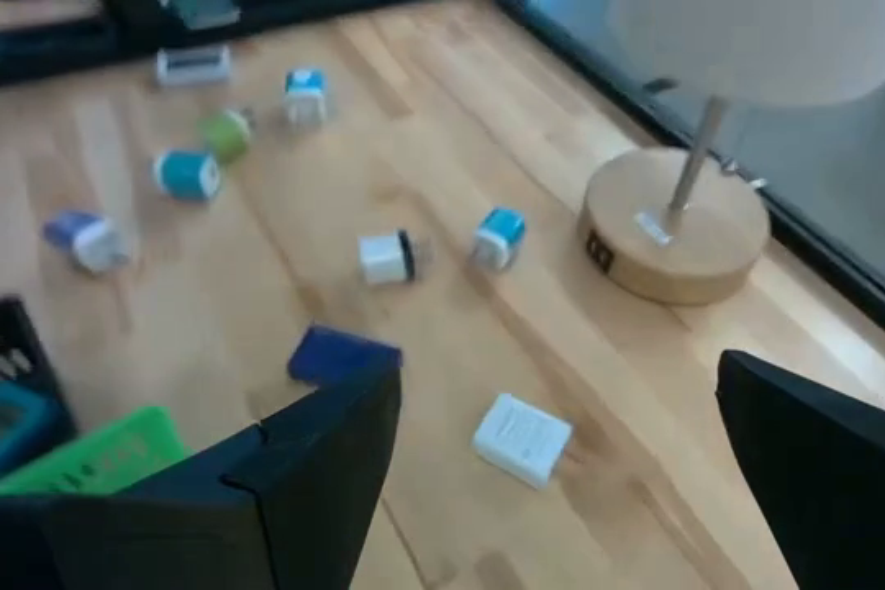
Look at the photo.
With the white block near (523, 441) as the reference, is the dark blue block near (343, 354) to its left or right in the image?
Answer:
Left.
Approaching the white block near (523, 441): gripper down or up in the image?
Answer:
Down.
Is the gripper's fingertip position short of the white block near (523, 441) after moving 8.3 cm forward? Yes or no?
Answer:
Yes.
